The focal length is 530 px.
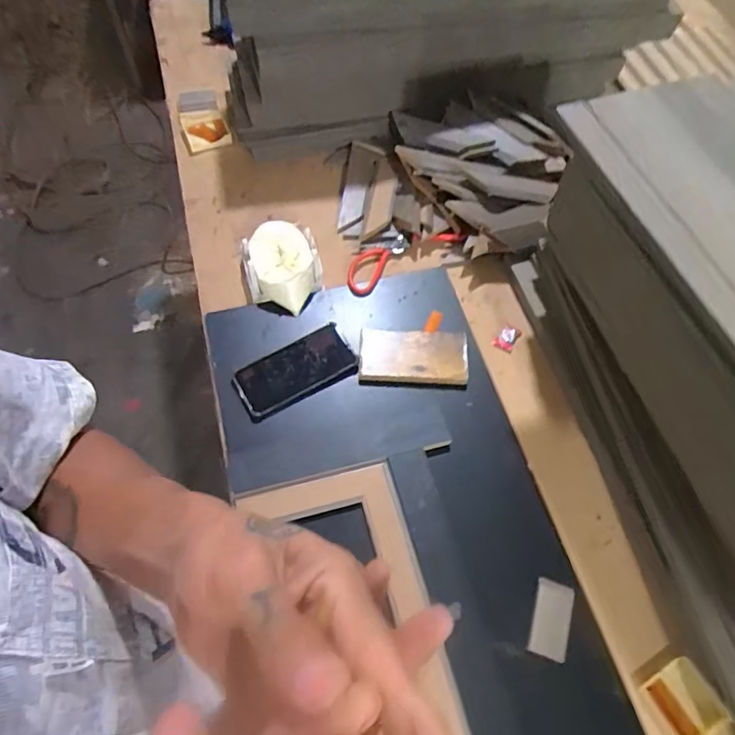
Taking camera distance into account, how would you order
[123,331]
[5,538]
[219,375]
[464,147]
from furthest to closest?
1. [123,331]
2. [464,147]
3. [219,375]
4. [5,538]

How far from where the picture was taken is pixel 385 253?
83.0 centimetres

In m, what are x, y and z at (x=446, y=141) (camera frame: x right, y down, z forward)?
(0.126, -0.361, 0.839)

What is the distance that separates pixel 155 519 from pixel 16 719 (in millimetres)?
99

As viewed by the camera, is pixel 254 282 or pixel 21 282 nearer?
pixel 254 282

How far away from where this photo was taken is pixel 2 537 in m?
0.247

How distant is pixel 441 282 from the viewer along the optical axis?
2.601 feet

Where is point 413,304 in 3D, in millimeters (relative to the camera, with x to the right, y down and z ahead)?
(69, -96, 791)

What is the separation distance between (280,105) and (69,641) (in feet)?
2.606

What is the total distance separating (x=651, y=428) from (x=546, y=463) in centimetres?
13.2

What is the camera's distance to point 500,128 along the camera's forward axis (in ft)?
2.715

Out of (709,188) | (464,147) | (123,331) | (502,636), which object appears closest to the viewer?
(709,188)

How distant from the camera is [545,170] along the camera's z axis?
84.3 centimetres

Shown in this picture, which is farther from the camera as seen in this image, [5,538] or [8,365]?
[8,365]

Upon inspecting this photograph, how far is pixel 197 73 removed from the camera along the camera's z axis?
1.009m

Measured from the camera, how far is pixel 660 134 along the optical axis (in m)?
0.518

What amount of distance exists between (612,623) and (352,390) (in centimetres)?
41.9

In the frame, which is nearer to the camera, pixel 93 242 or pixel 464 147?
pixel 464 147

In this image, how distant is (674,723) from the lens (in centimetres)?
56.3

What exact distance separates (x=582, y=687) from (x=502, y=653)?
0.091 meters

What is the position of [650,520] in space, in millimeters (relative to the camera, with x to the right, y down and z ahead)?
(342, 184, 634)

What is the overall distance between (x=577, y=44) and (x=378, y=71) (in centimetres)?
31.7

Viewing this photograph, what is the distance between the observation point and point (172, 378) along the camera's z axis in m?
1.596
